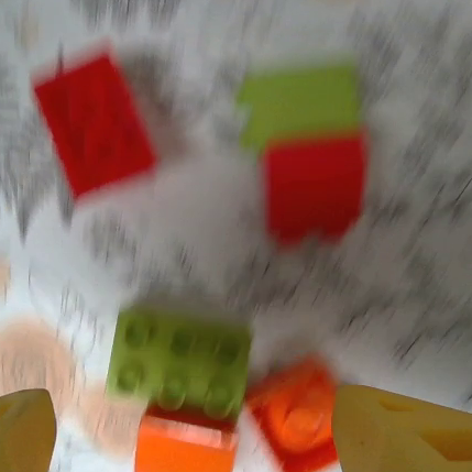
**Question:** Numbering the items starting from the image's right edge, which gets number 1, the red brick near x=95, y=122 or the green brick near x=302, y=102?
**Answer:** The green brick

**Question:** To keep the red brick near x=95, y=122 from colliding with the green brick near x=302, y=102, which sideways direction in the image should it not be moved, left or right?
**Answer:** Right

